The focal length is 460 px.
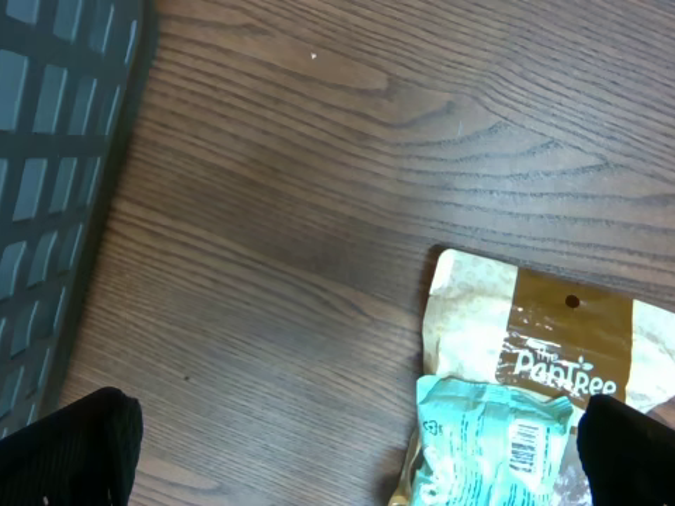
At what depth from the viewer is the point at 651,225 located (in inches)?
9.97

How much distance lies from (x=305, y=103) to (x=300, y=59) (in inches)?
0.94

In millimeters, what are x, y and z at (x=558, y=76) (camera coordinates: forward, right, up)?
(246, 122, 97)

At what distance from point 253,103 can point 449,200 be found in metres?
0.13

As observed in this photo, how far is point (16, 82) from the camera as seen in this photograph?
153 millimetres

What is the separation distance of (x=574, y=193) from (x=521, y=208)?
0.03m

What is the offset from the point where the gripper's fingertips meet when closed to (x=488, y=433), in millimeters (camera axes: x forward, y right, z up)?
(139, 76, -60)

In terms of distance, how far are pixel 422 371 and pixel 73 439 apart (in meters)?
0.23

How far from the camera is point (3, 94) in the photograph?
150 mm

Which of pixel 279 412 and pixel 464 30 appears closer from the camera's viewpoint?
pixel 464 30

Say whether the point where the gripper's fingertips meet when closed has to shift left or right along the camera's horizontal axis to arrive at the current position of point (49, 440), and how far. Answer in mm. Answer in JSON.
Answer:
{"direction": "left", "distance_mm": 48}

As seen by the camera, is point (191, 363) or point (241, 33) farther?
point (191, 363)

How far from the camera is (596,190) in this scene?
25.3 cm

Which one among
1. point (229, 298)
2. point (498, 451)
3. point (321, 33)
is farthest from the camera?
point (229, 298)

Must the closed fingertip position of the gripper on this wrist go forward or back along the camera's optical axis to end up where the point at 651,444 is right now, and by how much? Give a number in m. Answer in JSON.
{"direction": "back", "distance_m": 0.023}

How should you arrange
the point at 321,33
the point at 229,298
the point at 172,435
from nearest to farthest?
the point at 321,33
the point at 229,298
the point at 172,435

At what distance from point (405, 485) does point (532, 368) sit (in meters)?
0.11

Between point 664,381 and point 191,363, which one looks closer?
point 664,381

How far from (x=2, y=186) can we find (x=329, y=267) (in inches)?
6.43

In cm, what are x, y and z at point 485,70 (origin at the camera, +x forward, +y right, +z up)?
(24.9, 8.2, 10.1)

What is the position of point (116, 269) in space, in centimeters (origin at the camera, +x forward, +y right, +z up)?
(29.1, -13.9, -1.0)

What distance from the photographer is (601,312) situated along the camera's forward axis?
244 mm

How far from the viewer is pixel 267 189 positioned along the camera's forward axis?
0.27 meters

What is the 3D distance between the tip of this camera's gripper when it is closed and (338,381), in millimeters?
199

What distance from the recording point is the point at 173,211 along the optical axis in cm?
28.0

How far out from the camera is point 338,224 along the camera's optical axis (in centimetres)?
27.2

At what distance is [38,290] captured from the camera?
0.715 feet
